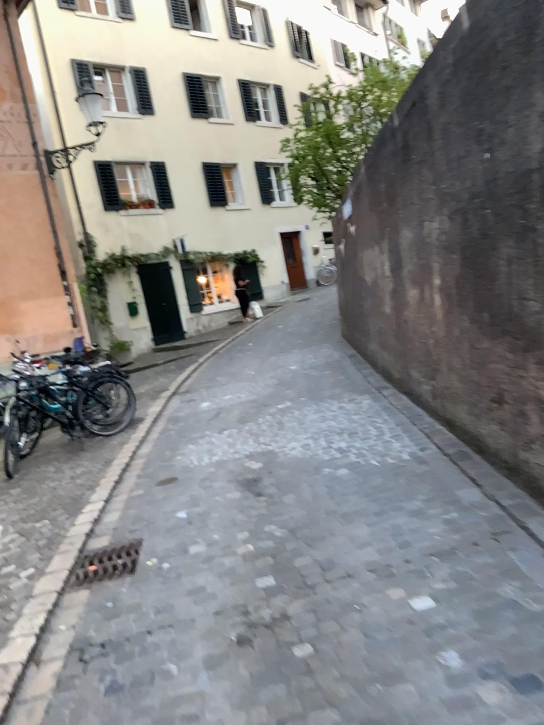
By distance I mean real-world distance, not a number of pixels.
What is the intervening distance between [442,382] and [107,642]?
304 centimetres

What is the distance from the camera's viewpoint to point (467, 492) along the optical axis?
3.40 meters

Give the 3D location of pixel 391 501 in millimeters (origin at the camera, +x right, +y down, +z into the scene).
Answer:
(704, 858, 3523)

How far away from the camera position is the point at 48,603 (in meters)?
3.12

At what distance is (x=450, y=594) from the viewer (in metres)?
2.47

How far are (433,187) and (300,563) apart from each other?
2.87 metres

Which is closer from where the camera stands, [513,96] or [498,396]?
[513,96]

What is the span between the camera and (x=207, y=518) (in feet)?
12.6

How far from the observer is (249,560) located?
316 cm

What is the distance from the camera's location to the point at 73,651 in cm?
265

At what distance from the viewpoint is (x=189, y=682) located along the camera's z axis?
2.30 metres

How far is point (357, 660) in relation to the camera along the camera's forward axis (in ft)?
7.25

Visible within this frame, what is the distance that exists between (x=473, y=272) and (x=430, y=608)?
6.98 ft

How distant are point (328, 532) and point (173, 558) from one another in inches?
35.0

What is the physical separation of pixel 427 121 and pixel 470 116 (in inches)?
38.8

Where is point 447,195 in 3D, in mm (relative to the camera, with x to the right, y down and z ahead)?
(1203, -1082, 4094)

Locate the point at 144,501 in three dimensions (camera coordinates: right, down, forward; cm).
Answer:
(-93, 108, 442)

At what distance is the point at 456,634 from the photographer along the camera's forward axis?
7.30ft

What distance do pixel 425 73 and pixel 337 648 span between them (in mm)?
3946
